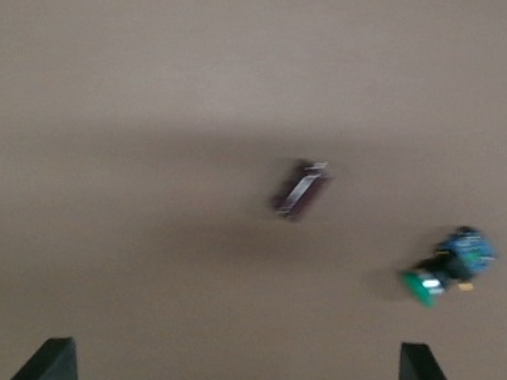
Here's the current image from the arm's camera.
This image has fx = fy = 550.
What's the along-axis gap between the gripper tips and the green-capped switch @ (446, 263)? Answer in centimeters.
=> ~32.4 cm.
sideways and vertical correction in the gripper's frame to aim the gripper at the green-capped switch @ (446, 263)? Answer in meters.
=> Right by 0.165 m / down by 0.077 m.
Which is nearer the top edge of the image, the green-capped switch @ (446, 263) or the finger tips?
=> The green-capped switch @ (446, 263).
